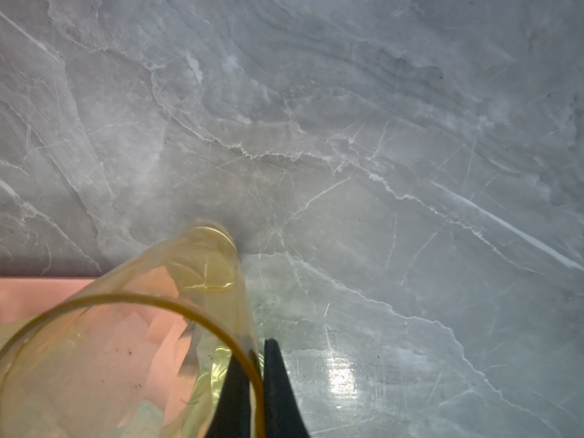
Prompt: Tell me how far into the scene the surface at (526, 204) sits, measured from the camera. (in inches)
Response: From where the picture was taken, the surface at (526, 204) is about 8in away.

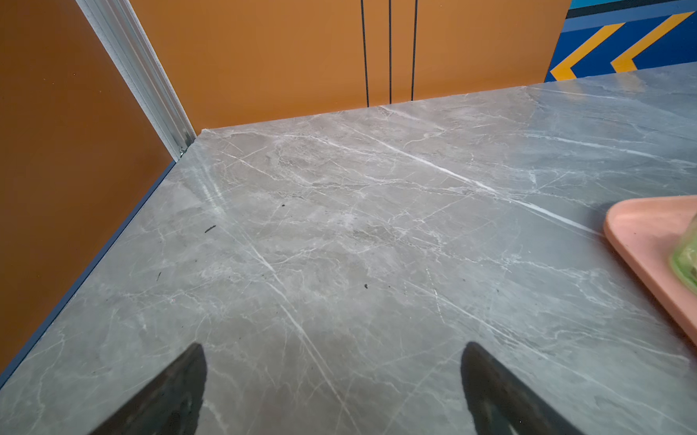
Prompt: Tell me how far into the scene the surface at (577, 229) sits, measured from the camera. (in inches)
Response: From where the picture was taken, the surface at (577, 229) is about 9in away.

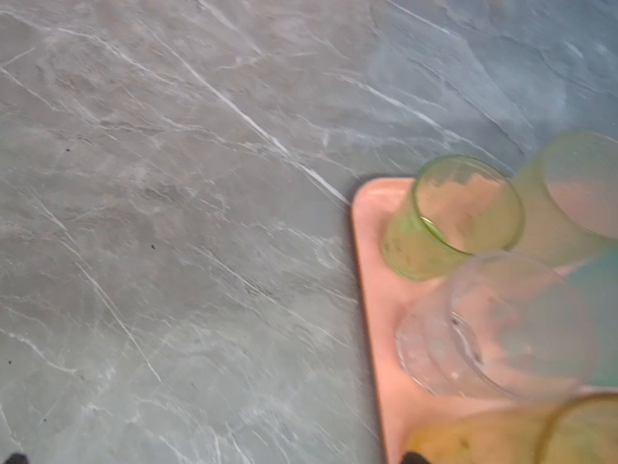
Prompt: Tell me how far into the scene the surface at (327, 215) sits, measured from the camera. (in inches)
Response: From where the picture was taken, the surface at (327, 215) is about 14in away.

